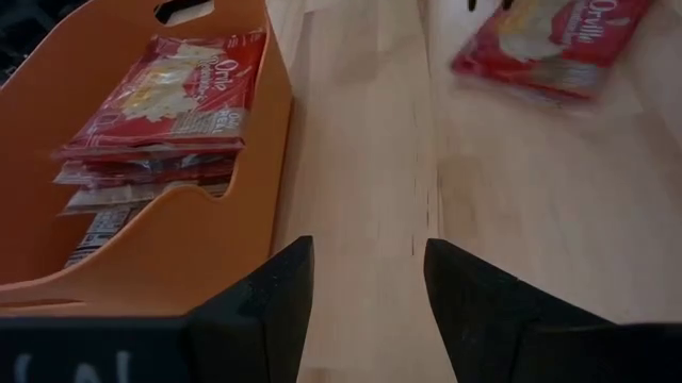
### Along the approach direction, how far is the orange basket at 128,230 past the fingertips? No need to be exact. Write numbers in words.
Twenty millimetres

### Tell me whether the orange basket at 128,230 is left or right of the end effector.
Left

